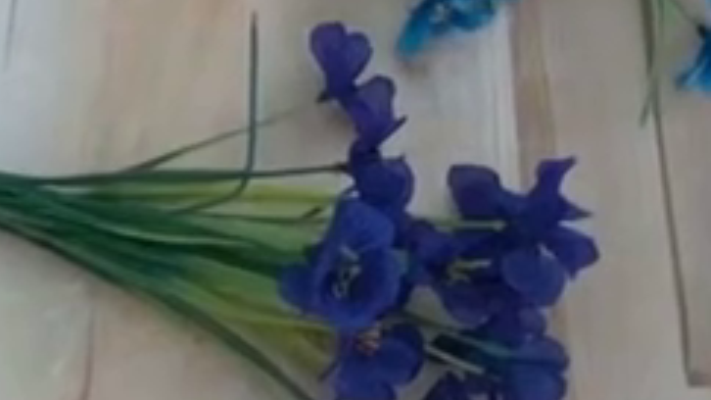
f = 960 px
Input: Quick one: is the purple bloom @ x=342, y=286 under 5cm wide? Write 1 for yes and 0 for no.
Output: 1
